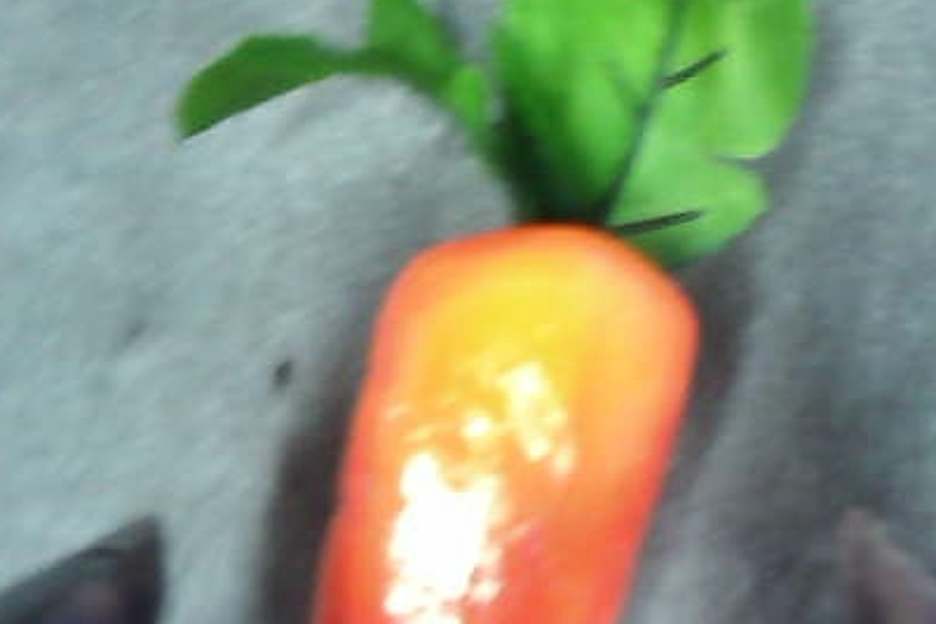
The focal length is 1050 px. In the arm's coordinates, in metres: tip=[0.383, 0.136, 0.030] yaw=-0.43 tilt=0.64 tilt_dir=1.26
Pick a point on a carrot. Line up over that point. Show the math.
Carrot: pixel (498, 531)
Spot straight below the gripper: (510, 543)
Gap right in the picture ≈ 0.000 m
Gap up in the picture ≈ 0.000 m
Picture right, in the arm's axes = (cos(yaw), sin(yaw)) = (cos(-0.43), sin(-0.43)) = (0.909, -0.417)
Picture up, in the arm's axes = (-sin(yaw), cos(yaw)) = (0.417, 0.909)
Move = gap right * picture right + gap up * picture up = 0.000 * (0.909, -0.417) + 0.000 * (0.417, 0.909) = (0.000, 0.000) m
New position = tip + move = (0.383, 0.136) + (0.000, 0.000) = (0.383, 0.136) m
Distance to move = sqrt(0.000^2 + 0.000^2) = 0.000 m
Already lined up (within 0.02 m)? 0.000 < 0.02, so yes
